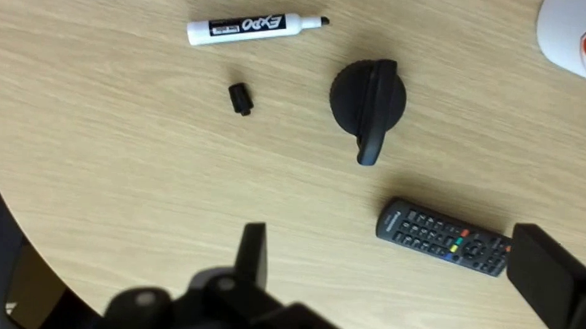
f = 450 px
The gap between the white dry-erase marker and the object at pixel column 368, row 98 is 4 centimeters.
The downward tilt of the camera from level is 65 degrees.
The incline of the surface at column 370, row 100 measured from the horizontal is 79 degrees.
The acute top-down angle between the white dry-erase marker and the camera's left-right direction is 5 degrees.
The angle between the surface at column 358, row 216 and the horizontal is 0 degrees.
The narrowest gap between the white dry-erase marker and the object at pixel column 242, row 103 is 4 centimeters.
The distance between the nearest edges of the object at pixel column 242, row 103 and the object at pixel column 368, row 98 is 7 centimeters.
